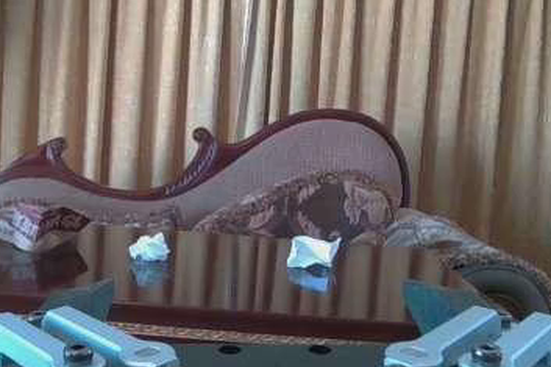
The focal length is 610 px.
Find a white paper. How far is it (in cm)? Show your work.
Location: (308, 252)
Edge pixels: (291, 251), (336, 251)
Apparent span = 336 - 291 = 45 px
Actual span ≈ 7.5 cm
Distance = focal length * actual span / apparent span = 610 * 7.5 / 45 = 101.7 cm
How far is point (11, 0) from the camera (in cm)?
288.8
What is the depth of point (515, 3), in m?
2.894
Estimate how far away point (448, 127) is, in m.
2.922
